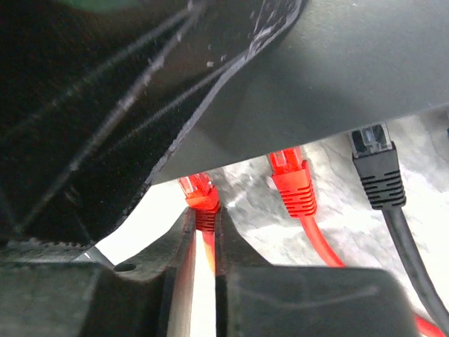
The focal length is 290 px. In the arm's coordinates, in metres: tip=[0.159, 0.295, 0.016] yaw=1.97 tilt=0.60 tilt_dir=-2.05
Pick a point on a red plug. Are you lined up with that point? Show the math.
Red plug: pixel (200, 194)
Spot straight below the gripper: (206, 213)
Gap right in the picture ≈ 0.000 m
Gap up in the picture ≈ 0.012 m
Picture right, in the arm's axes = (cos(yaw), sin(yaw)) = (cos(1.97), sin(1.97)) = (-0.389, 0.921)
Picture up, in the arm's axes = (-sin(yaw), cos(yaw)) = (-0.921, -0.389)
Move = gap right × picture right + gap up × picture up = 0.000 × (-0.389, 0.921) + 0.012 × (-0.921, -0.389) = (-0.011, -0.005) m
Target = tip + move = (0.159, 0.295) + (-0.011, -0.005) = (0.148, 0.290) m
Distance to move = √((-0.011)² + (-0.005)²) = 0.012 m
Lined up (within 0.02 m)? 0.012 < 0.02, so yes
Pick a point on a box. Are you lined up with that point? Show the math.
Box: pixel (345, 74)
Spot straight below the gripper: (206, 213)
Gap right in the picture ≈ 0.056 m
Gap up in the picture ≈ 0.070 m
Picture right, in the arm's axes = (cos(yaw), sin(yaw)) = (cos(1.97), sin(1.97)) = (-0.389, 0.921)
Picture up, in the arm's axes = (-sin(yaw), cos(yaw)) = (-0.921, -0.389)
Move = gap right × picture right + gap up × picture up = 0.056 × (-0.389, 0.921) + 0.070 × (-0.921, -0.389) = (-0.086, 0.024) m
Target = tip + move = (0.159, 0.295) + (-0.086, 0.024) = (0.073, 0.319) m
Distance to move = √((-0.086)² + 0.024²) = 0.089 m
Lined up (within 0.02 m)? 0.089 ≥ 0.02, so no
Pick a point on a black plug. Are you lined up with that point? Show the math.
Black plug: pixel (375, 161)
Spot straight below the gripper: (206, 213)
Gap right in the picture ≈ 0.069 m
Gap up in the picture ≈ 0.040 m
Picture right, in the arm's axes = (cos(yaw), sin(yaw)) = (cos(1.97), sin(1.97)) = (-0.389, 0.921)
Picture up, in the arm's axes = (-sin(yaw), cos(yaw)) = (-0.921, -0.389)
Move = gap right × picture right + gap up × picture up = 0.069 × (-0.389, 0.921) + 0.040 × (-0.921, -0.389) = (-0.064, 0.048) m
Target = tip + move = (0.159, 0.295) + (-0.064, 0.048) = (0.095, 0.343) m
Distance to move = √((-0.064)² + 0.048²) = 0.080 m
Lined up (within 0.02 m)? 0.080 ≥ 0.02, so no
